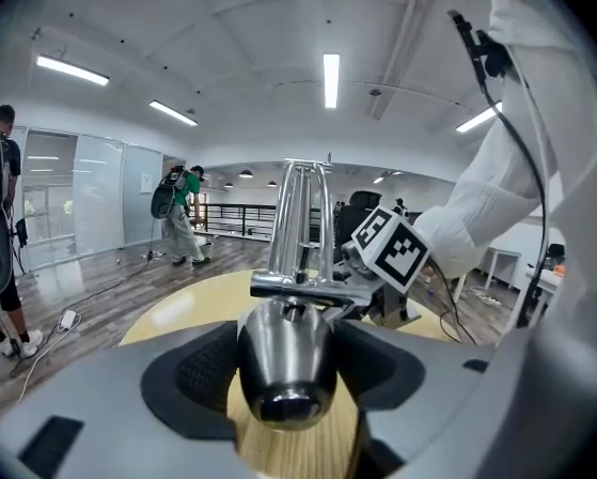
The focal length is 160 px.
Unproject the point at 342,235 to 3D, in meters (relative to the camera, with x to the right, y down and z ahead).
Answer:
(0.456, -0.039, 1.661)

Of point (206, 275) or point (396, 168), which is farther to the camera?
point (396, 168)

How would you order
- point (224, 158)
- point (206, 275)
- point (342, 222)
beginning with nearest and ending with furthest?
point (342, 222) < point (206, 275) < point (224, 158)

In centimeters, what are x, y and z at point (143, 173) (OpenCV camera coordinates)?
(-370.0, -162.6, 273.7)

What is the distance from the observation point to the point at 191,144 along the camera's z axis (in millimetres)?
3955

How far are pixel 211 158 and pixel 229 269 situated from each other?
141.95 inches

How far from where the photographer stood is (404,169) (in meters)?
3.368

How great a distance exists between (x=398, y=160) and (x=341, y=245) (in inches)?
127.03

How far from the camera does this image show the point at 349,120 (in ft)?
10.944

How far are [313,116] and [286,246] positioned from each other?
444.7 cm

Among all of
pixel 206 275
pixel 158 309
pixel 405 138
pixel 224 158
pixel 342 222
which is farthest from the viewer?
pixel 224 158

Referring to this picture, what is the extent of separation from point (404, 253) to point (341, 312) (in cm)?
9.2

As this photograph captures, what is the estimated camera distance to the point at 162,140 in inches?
119.27

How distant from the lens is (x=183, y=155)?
376.9 centimetres

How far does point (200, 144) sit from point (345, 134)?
4101 millimetres

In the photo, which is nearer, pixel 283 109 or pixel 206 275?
pixel 206 275

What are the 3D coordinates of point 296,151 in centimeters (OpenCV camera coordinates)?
(-2.5, -214.1, 363.4)

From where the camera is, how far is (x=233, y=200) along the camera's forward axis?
17.133 feet

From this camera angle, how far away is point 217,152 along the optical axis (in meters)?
3.902

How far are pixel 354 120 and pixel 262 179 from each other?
3.178 meters

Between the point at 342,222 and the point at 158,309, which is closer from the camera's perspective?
the point at 158,309

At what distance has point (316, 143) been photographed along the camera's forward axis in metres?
3.542

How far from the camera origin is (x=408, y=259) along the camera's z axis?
152 mm
